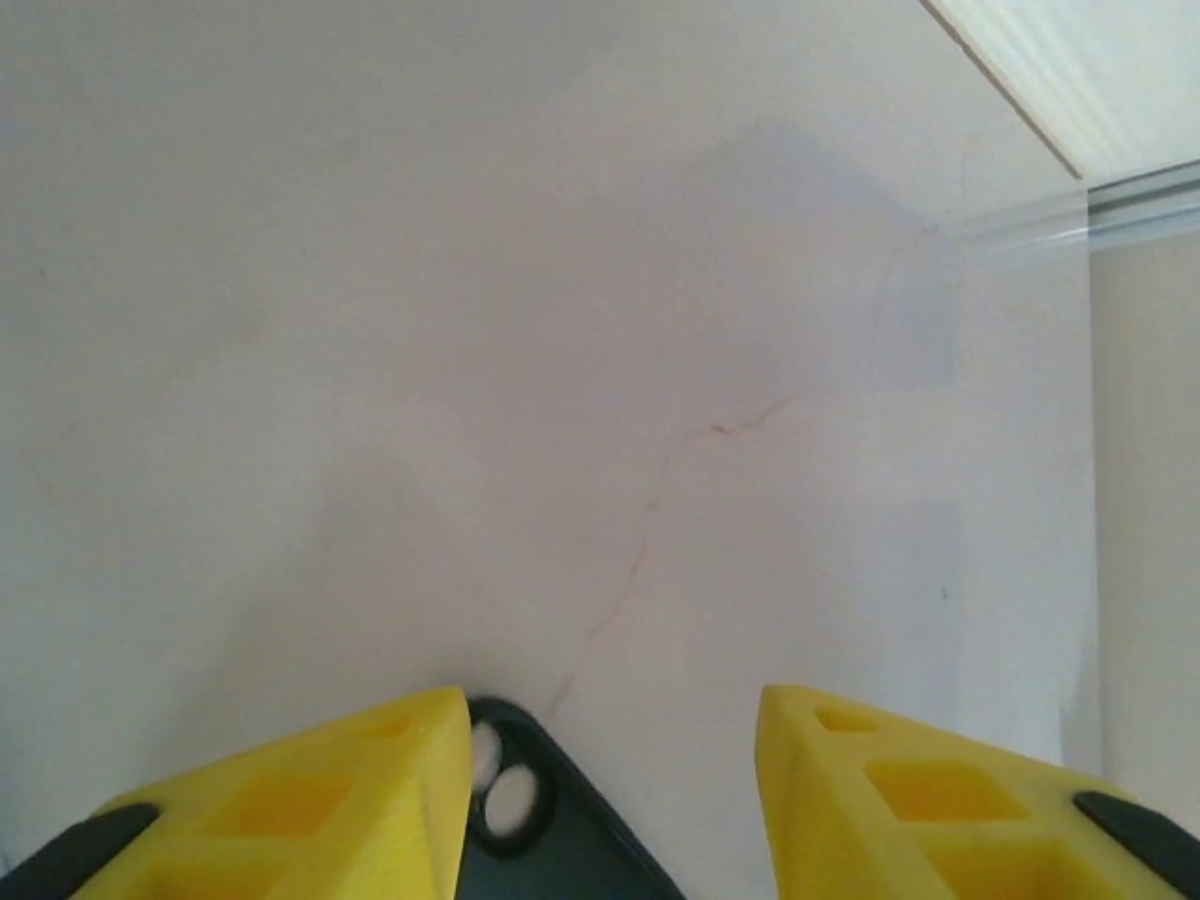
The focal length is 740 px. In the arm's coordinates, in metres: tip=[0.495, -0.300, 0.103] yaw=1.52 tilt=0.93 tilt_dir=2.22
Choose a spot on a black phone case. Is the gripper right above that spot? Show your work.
Black phone case: pixel (572, 852)
Going straight down, the gripper lands at: (334, 651)
Offset right in the image: about 0.063 m
Offset up in the image: about -0.059 m
Image right, in the arm's axes = (cos(yaw), sin(yaw)) = (cos(1.52), sin(1.52)) = (0.051, 0.999)
Image up, in the arm's axes = (-sin(yaw), cos(yaw)) = (-0.999, 0.051)
Move = offset right * image right + offset up * image up = 0.063 * (0.051, 0.999) + (-0.059) * (-0.999, 0.051) = (0.062, 0.060) m
Target = tip + move = (0.495, -0.300) + (0.062, 0.060) = (0.557, -0.240) m
Length of the move = sqrt(0.062^2 + 0.060^2) = 0.086 m
Lined up (within 0.02 m)? 0.086 >= 0.02, so no
